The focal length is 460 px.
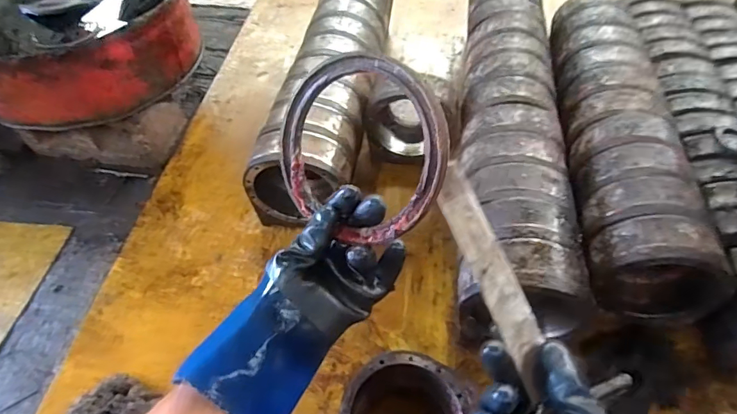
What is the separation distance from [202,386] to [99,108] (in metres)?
0.906

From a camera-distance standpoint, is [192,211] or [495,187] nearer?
[495,187]

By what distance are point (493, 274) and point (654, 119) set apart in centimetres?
82.7

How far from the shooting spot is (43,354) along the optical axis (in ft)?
2.970

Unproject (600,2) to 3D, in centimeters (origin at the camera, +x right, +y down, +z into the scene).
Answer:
(63.9, -56.3, 128.1)

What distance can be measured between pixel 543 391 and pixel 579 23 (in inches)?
46.34

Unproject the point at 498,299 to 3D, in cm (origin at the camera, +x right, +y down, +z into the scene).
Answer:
(11.0, 7.8, 39.3)

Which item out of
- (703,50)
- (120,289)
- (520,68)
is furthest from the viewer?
(703,50)

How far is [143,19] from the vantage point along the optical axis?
101.1 centimetres

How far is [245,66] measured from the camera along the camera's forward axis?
1529mm

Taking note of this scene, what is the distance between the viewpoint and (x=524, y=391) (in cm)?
36.6

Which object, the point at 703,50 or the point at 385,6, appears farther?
the point at 385,6

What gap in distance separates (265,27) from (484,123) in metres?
1.001

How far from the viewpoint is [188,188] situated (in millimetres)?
1177

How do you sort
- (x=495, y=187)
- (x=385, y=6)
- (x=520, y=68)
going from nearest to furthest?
1. (x=495, y=187)
2. (x=520, y=68)
3. (x=385, y=6)

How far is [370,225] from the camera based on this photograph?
1.293 feet

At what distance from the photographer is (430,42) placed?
159.2cm

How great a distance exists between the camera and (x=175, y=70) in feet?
3.709

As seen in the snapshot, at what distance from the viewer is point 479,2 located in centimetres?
135.4

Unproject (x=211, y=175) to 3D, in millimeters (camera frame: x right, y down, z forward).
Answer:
(-408, -83, 1211)

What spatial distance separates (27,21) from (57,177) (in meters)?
0.370

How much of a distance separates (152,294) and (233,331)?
71.8cm

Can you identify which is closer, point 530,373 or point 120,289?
point 530,373
